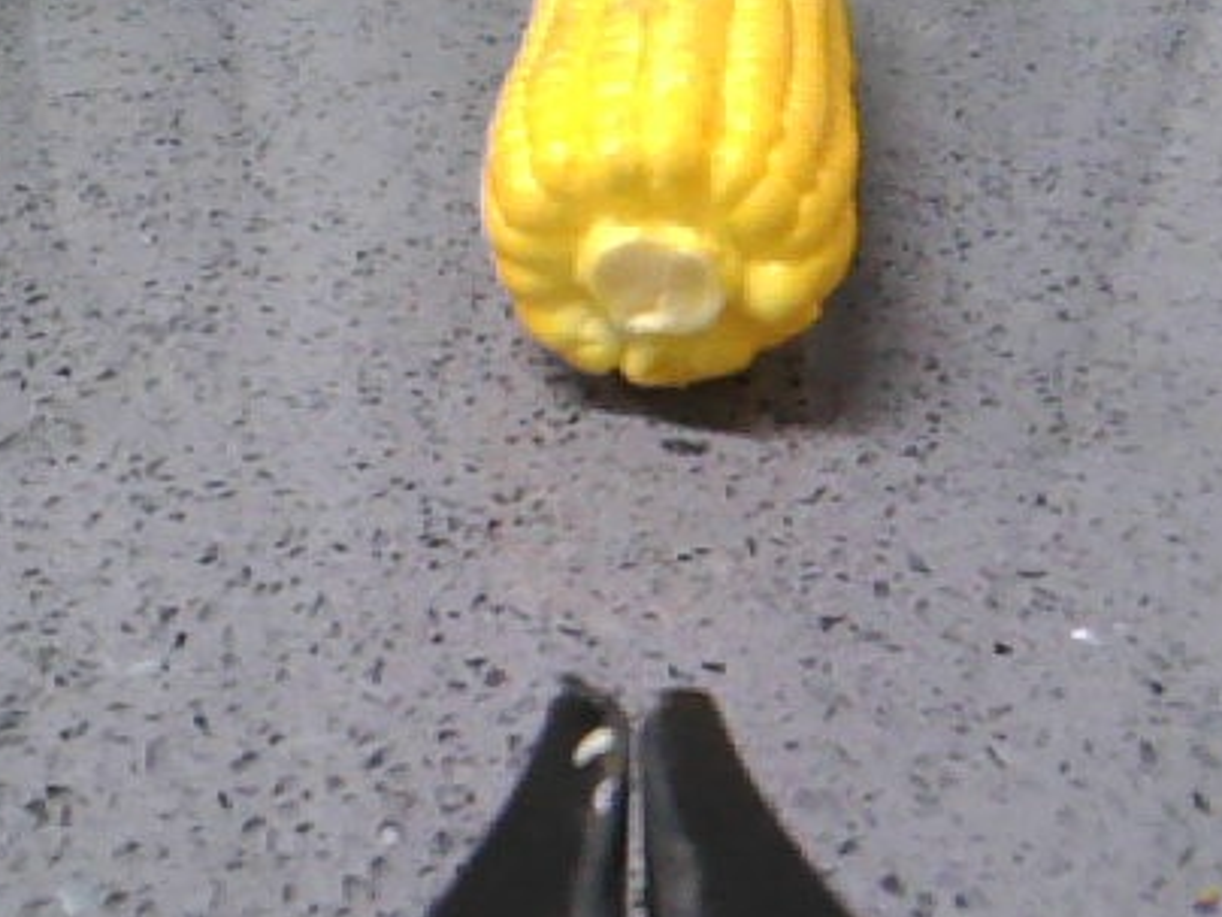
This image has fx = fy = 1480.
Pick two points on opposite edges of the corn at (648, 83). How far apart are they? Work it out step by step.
Real size: about 4.9 cm
Edges: (506, 83), (851, 83)
Size in the image = 851 - 506 = 345 px
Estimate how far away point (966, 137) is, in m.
0.277
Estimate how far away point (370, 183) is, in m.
0.248
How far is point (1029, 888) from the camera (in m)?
0.152
